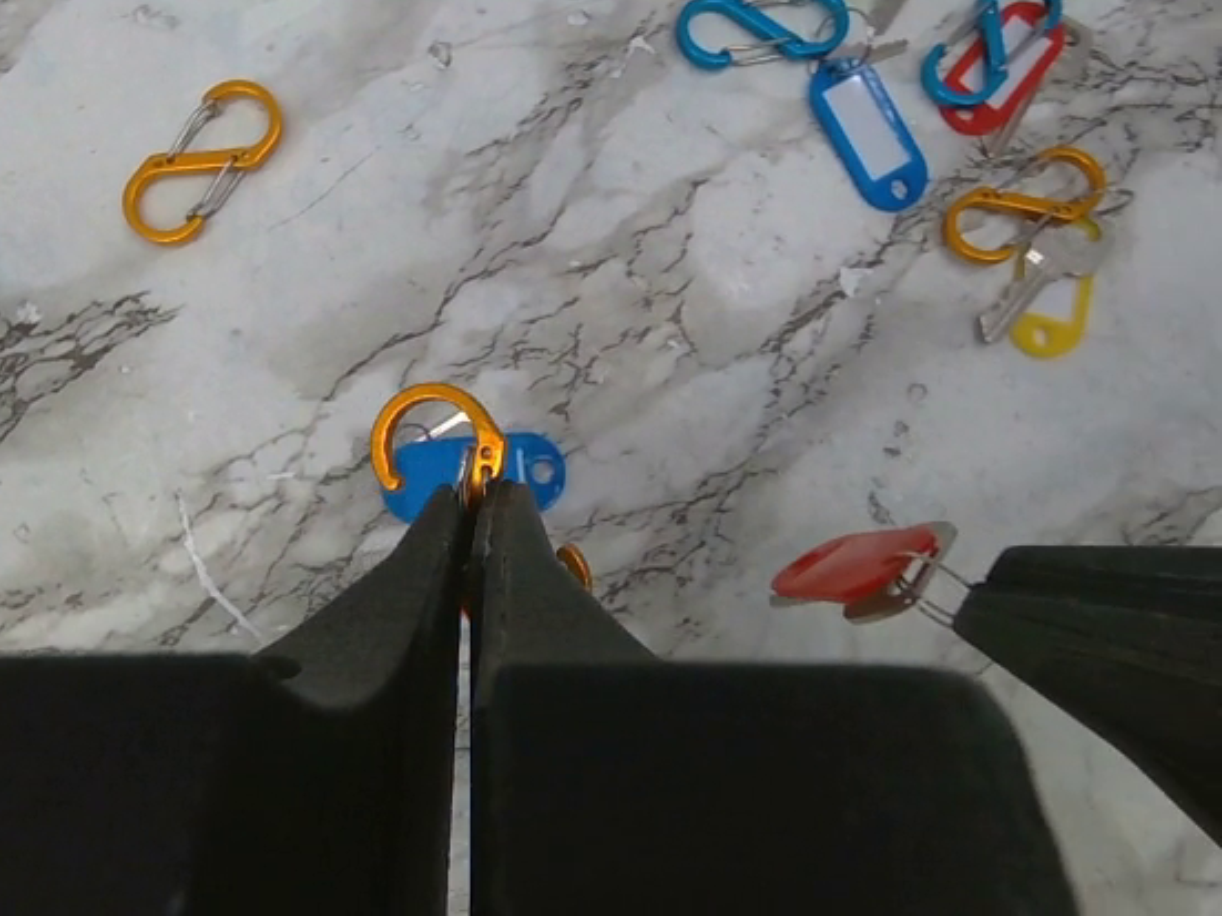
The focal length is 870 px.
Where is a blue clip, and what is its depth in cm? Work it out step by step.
Pixel: (786, 45)
Edge pixels: (676, 36), (848, 15)
Size in the image = √((848 − 676)² + (36 − 15)²) = 173 px
Physical size ≈ 5.2 cm
Distance from the camera = focal length × physical size ÷ size in the image = 870 × 5.2 ÷ 173 = 26.2 cm
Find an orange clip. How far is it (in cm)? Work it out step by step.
Pixel: (229, 163)
Edge pixels: (138, 234), (268, 90)
Size in the image = √((268 − 138)² + (234 − 90)²) = 194 px
Physical size ≈ 5.1 cm
Distance from the camera = focal length × physical size ÷ size in the image = 870 × 5.1 ÷ 194 = 22.9 cm
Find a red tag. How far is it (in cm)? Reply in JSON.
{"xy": [983, 118], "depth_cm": 25.7}
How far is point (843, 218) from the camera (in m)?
0.251
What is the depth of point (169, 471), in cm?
22.5
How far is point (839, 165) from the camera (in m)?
0.253
